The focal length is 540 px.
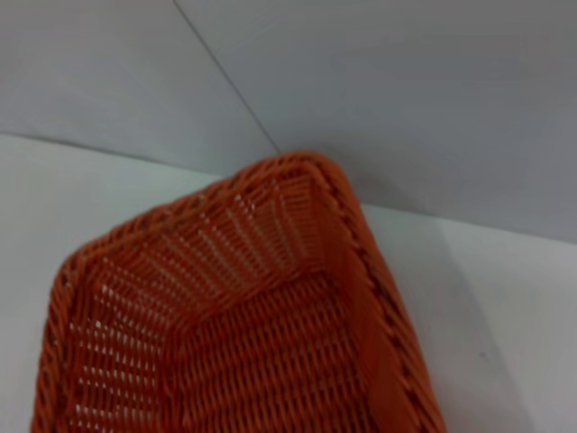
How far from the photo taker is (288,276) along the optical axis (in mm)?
373
